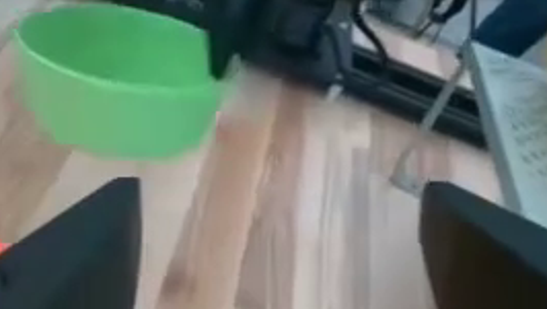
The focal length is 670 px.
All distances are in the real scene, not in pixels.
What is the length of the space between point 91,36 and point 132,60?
38 mm

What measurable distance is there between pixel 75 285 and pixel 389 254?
1.443 feet

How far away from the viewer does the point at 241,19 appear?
1.189 ft

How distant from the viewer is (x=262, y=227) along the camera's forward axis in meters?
0.47

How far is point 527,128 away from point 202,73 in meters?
0.23

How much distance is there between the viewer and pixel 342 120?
60.8 centimetres

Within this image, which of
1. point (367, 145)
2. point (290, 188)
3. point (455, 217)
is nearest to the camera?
point (455, 217)

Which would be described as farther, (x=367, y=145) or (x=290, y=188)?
(x=367, y=145)

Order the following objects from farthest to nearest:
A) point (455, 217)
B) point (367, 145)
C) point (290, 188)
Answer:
point (367, 145)
point (290, 188)
point (455, 217)

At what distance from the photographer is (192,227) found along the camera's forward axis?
1.443 ft

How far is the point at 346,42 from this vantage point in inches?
26.00

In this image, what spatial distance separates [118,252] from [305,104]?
52.3 cm

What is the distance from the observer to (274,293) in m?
0.43

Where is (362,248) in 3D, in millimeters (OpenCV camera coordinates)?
(63, 66, 491)

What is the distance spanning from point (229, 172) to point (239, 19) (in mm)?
162

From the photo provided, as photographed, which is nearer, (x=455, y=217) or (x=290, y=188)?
(x=455, y=217)

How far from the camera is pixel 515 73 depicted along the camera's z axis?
478 millimetres

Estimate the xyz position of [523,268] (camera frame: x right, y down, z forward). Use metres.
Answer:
(0.028, 0.013, 0.081)

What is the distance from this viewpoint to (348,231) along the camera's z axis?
0.50 m

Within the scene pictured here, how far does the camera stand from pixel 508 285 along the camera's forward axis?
84 millimetres

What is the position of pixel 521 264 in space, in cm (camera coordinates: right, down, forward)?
(2.8, 1.2, 8.1)

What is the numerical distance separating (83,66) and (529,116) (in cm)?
32.5
